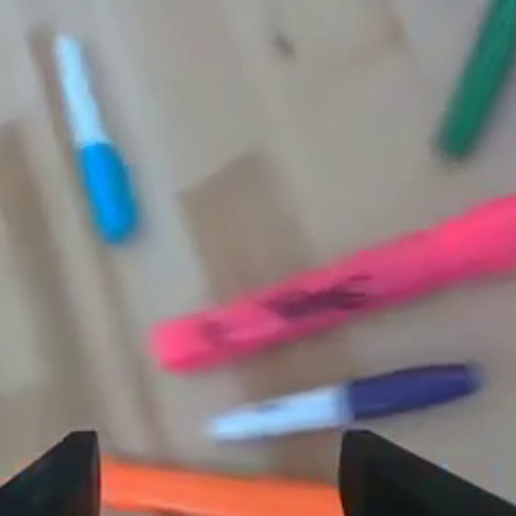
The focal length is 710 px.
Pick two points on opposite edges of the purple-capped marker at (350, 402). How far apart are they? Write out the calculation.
Physical size ≈ 8.2 cm
Edges: (210, 433), (481, 374)
Apparent size = √((481 - 210)² + (433 - 374)²) = 277 px
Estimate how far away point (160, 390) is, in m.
0.251
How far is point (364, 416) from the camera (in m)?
0.197
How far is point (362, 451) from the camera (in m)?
0.097
